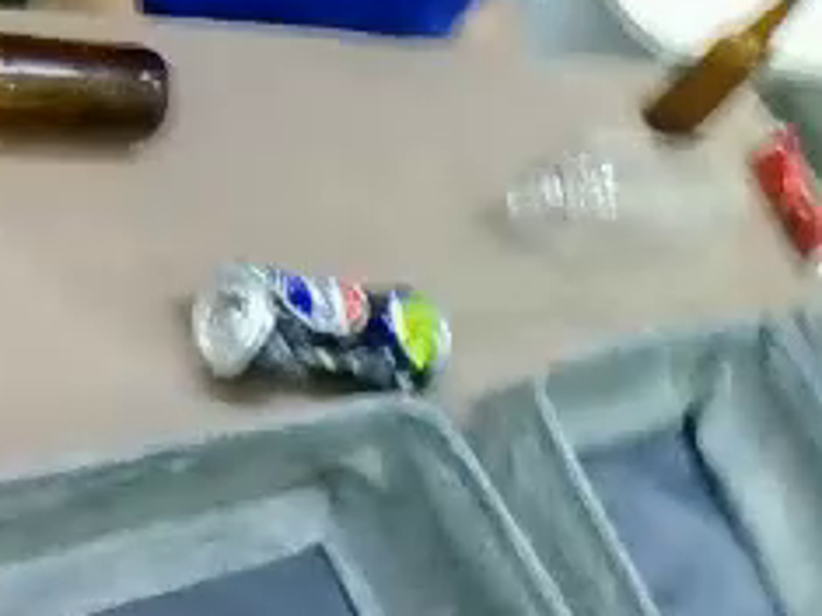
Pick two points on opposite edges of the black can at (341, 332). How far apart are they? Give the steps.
Actual size ≈ 13.5 cm
Endpoints: (189, 319), (450, 342)
Size in pixels = √((450 - 189)² + (342 - 319)²) = 262 px
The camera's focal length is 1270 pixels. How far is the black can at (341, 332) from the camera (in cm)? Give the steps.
Distance from the camera = focal length · actual size / size in pixels = 1270 · 13.5 / 262 = 65.4 cm
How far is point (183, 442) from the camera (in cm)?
46.8
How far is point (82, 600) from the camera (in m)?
0.49
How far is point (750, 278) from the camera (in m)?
1.03
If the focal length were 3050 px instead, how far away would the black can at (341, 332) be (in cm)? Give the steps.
Distance from the camera = focal length · actual size / size in pixels = 3050 · 13.5 / 262 = 157.2 cm
